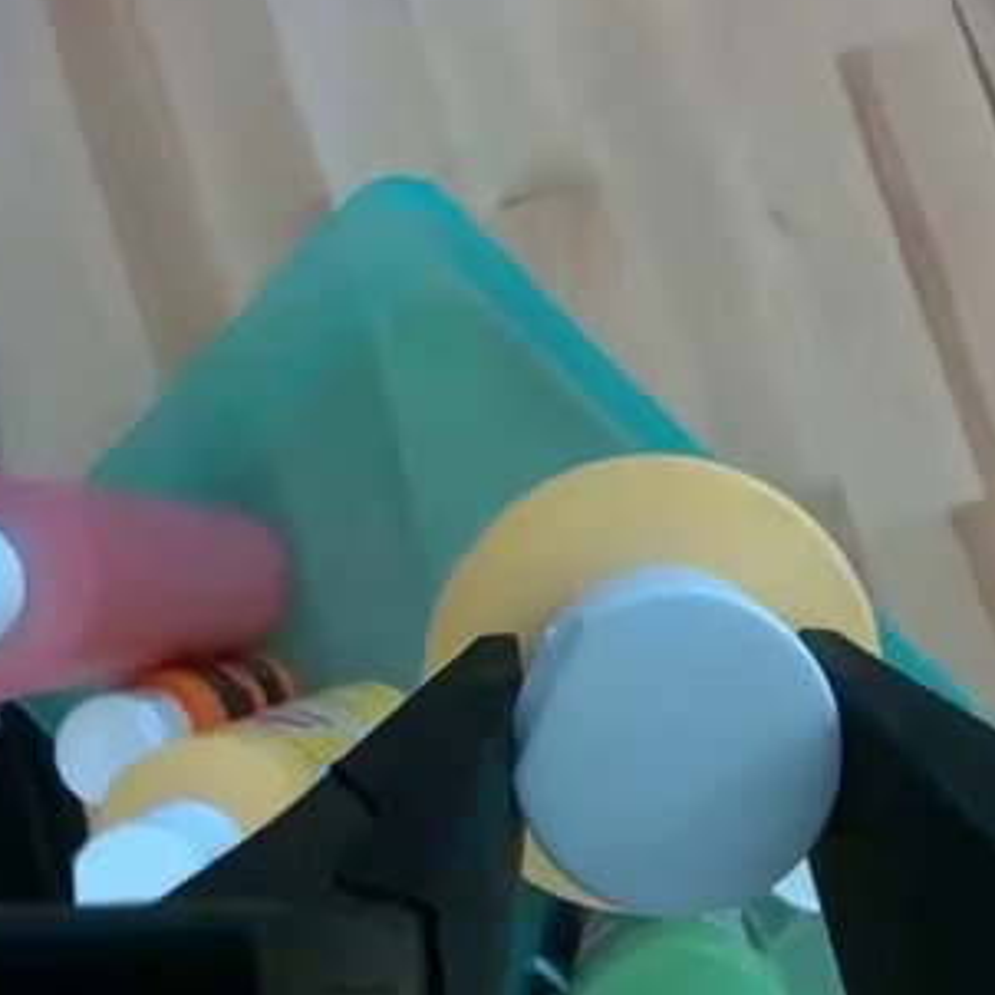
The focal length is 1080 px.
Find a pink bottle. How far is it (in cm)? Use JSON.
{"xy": [37, 584], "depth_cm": 22.2}
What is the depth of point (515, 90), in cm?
36.6
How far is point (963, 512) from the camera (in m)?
0.347
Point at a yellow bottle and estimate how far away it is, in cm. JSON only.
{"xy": [205, 792], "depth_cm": 21.7}
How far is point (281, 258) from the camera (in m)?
0.368
